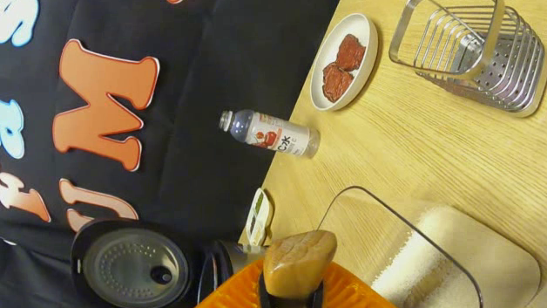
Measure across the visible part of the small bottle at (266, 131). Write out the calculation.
Physical span ≈ 18.4 cm
Edges: (219, 118), (318, 147)
Apparent span = sqrt((318 - 219)^2 + (147 - 118)^2) = 103 px
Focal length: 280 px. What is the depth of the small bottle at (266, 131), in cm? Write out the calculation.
Depth = focal length * physical span / apparent span = 280 * 18.4 / 103 = 50.0 cm
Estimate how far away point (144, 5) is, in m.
0.541
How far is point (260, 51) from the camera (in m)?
0.658
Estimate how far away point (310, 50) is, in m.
0.681
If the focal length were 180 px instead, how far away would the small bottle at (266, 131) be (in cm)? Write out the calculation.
Depth = focal length * physical span / apparent span = 180 * 18.4 / 103 = 32.2 cm
